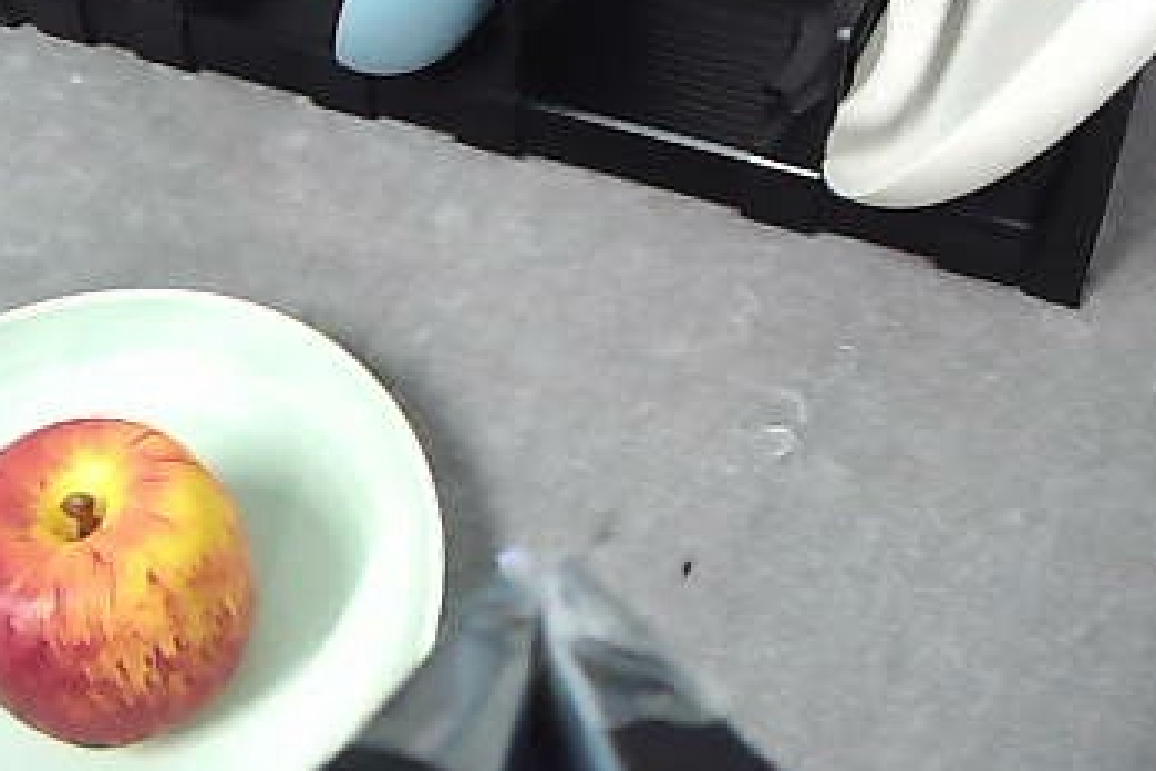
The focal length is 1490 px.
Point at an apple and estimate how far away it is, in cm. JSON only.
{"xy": [91, 556], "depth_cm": 33.1}
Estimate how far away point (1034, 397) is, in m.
0.408
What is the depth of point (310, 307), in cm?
45.6
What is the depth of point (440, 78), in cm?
47.8
